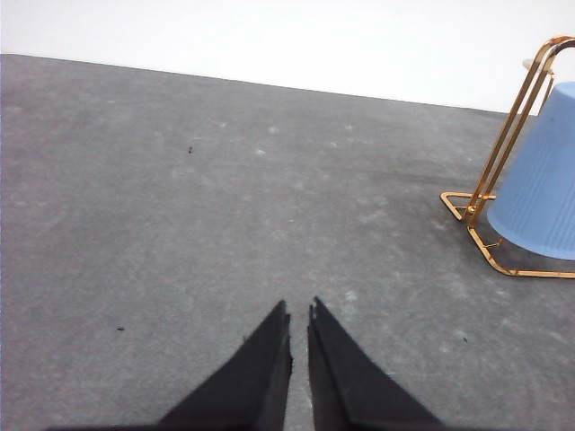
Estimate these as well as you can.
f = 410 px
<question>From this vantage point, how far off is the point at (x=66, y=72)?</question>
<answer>60.7 centimeters</answer>
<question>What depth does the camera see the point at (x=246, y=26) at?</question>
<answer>64.8 centimeters</answer>
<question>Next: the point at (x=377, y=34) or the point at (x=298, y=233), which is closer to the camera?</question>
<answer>the point at (x=298, y=233)</answer>
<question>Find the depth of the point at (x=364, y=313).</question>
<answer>28.3 centimeters</answer>
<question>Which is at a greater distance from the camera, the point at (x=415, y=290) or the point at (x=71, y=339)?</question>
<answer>the point at (x=415, y=290)</answer>
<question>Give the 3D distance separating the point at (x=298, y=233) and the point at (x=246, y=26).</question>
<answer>43.9 centimeters</answer>
